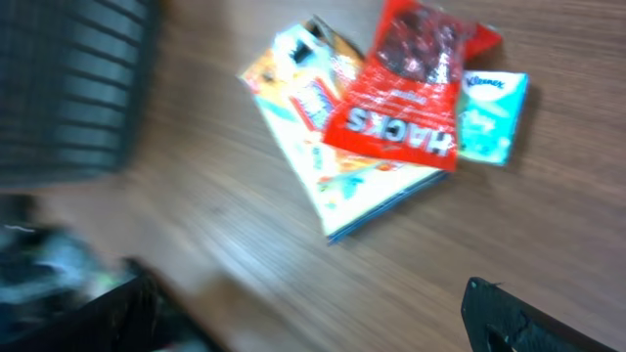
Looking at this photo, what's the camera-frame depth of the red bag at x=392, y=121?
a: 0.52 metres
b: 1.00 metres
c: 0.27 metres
c: 0.27 metres
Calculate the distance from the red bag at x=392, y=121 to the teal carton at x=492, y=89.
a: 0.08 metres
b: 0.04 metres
a: 0.08 metres
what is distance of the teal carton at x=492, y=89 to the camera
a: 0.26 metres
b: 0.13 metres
a: 0.26 metres
